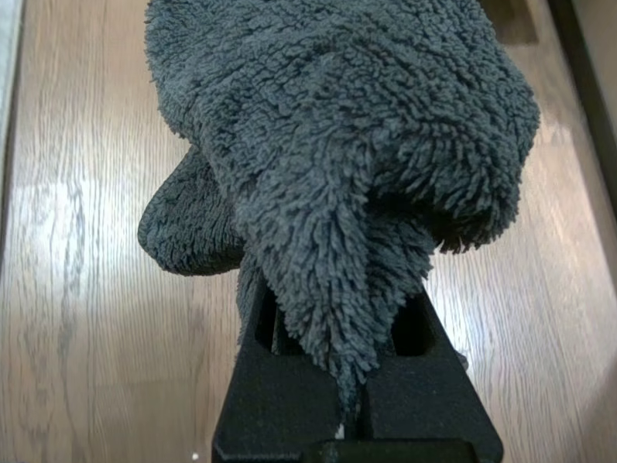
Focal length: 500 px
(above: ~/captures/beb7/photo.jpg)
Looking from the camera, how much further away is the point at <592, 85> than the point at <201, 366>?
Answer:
about 12.0 cm
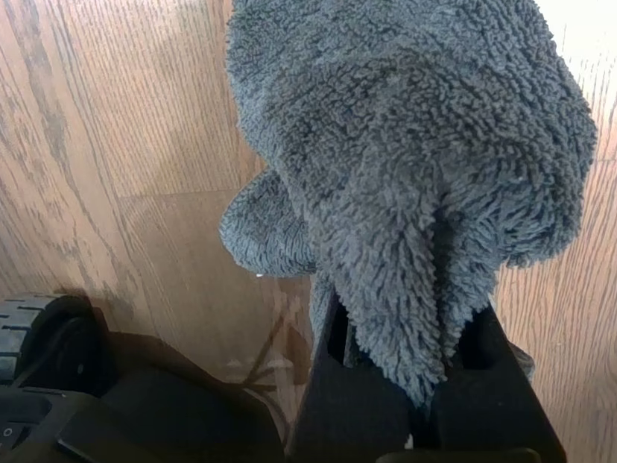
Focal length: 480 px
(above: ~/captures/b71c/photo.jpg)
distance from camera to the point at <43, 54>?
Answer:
about 45.5 cm
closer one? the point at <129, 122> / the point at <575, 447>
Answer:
the point at <129, 122>
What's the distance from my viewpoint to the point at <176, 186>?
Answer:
about 49.1 cm
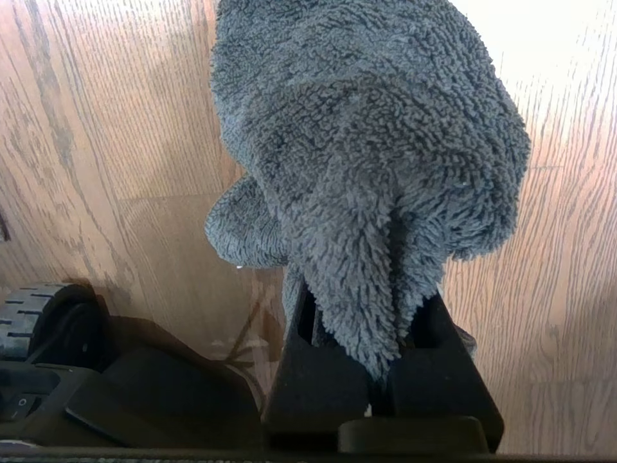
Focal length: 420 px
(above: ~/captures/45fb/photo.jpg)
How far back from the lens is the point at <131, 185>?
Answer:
about 48.2 cm
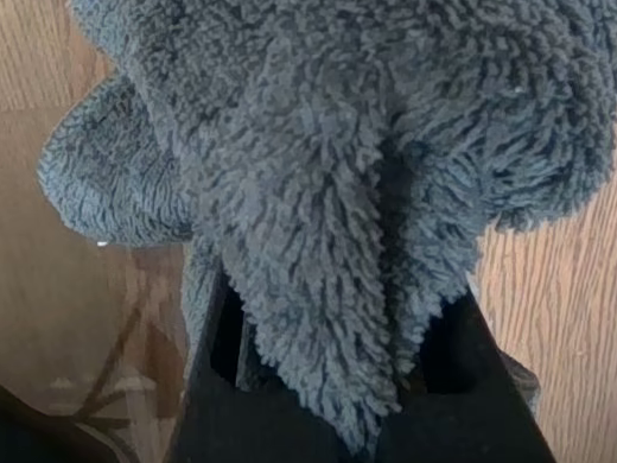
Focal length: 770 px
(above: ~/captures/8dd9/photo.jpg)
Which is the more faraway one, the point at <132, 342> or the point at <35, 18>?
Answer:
the point at <132, 342>
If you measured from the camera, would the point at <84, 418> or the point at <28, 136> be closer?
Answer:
the point at <28, 136>
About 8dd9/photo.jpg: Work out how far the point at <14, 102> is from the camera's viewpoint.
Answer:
about 45.8 cm
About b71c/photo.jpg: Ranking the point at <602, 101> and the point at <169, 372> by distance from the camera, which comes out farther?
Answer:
the point at <169, 372>
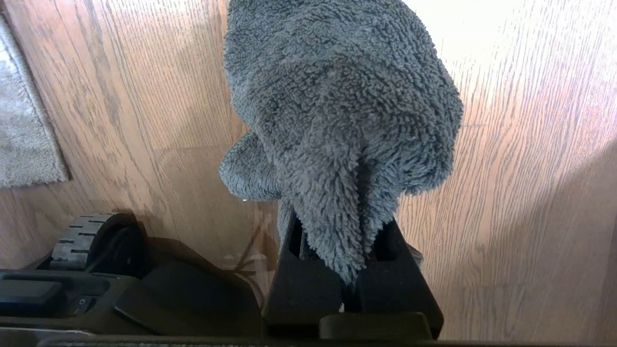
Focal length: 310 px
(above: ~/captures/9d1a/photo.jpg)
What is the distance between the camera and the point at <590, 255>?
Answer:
about 54.7 cm
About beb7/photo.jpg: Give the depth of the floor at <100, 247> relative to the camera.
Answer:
about 70.8 cm
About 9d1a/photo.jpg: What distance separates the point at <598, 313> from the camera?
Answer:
about 60.0 cm
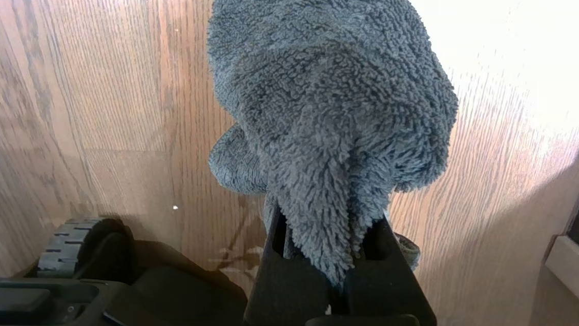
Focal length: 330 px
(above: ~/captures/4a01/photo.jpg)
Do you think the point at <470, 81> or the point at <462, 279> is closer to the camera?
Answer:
the point at <470, 81>
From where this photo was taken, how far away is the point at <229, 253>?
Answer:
about 55.9 cm
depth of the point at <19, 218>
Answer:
about 55.6 cm
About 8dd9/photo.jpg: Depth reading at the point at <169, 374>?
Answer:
about 55.7 cm
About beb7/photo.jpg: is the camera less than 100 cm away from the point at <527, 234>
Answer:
yes
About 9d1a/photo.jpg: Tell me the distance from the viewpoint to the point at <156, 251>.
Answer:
about 55.9 cm
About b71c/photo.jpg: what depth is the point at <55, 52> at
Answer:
about 45.3 cm
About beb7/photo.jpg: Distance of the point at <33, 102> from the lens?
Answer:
about 76.4 cm
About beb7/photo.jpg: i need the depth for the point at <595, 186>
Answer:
about 78.9 cm
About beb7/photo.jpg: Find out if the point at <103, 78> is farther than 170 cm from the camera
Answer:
no
